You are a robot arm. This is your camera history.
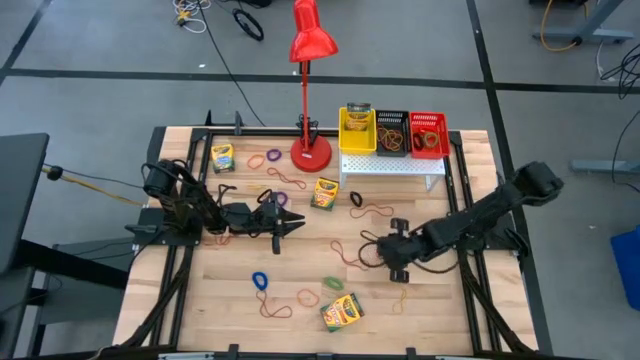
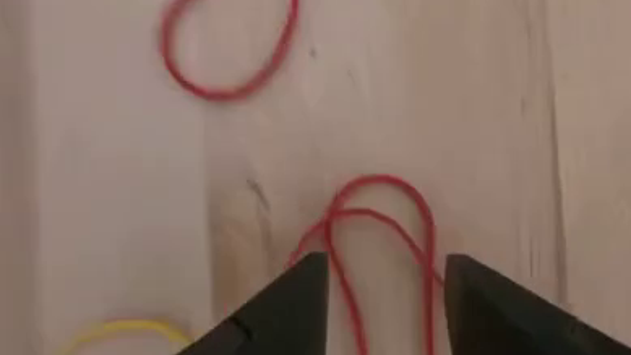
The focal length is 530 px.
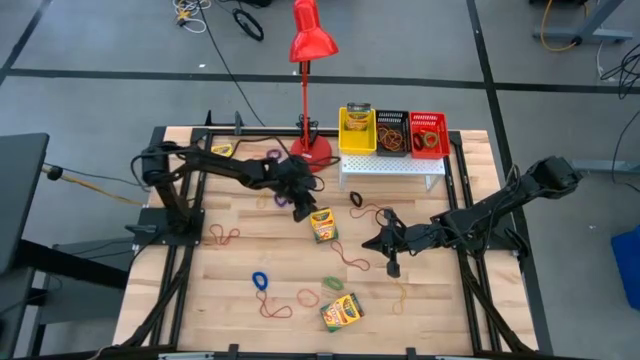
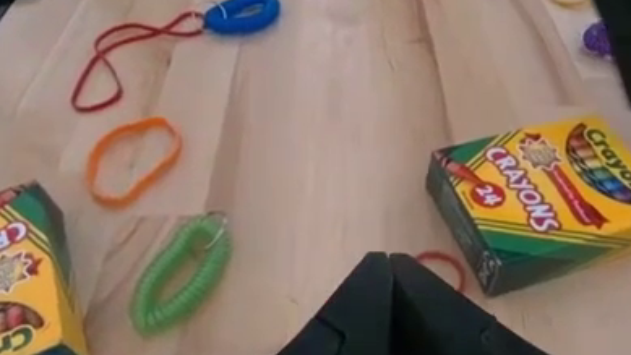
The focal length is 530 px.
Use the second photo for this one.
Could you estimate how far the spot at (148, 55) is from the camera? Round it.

The camera is 5 inches from the spot at (148, 55).

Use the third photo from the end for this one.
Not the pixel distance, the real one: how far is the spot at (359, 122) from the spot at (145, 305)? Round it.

Roughly 3 inches in a straight line.

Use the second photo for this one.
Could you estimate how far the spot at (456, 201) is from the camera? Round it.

I'd say 5 inches.

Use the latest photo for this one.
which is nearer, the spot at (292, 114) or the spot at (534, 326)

The spot at (534, 326).

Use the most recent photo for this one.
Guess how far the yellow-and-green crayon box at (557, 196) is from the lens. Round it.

I'd estimate 9 inches.

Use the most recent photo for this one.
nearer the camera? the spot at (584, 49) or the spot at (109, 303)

The nearer one is the spot at (109, 303).

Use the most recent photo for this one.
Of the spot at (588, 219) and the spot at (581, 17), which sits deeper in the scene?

I think the spot at (581, 17).

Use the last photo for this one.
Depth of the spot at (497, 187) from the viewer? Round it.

I'd estimate 10 inches.

